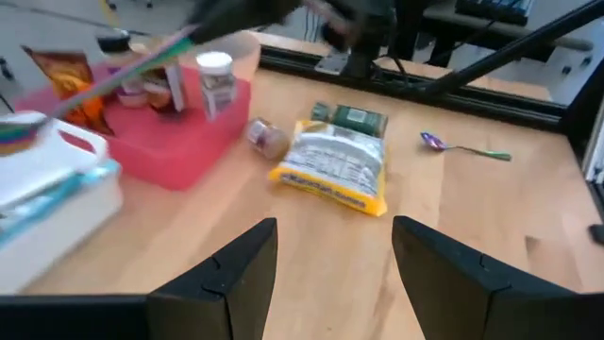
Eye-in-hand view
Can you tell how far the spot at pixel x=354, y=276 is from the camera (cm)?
~30.1 centimeters
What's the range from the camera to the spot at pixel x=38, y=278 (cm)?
~28.6 centimeters
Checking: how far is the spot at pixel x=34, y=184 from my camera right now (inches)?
~14.4 inches
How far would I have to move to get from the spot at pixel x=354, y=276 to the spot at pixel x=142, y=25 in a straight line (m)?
~3.582 meters
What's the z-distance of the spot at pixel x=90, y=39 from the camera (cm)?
~278.5 centimeters
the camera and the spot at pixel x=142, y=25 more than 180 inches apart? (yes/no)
No
